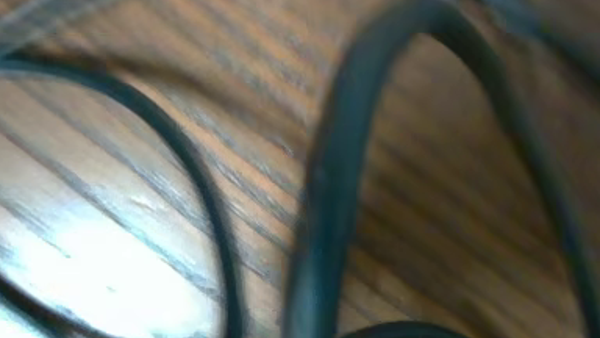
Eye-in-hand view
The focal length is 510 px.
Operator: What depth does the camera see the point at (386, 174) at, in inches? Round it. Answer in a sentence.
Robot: Along the camera's viewing axis, the point at (386, 174) is 5 in out.
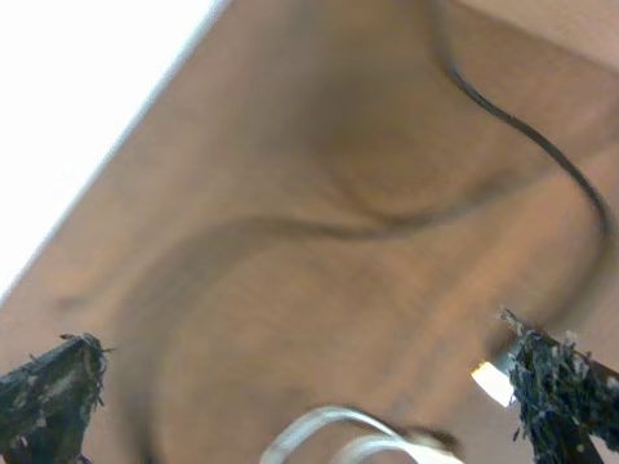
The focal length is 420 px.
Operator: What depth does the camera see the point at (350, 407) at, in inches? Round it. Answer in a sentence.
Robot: Along the camera's viewing axis, the point at (350, 407) is 11 in out.
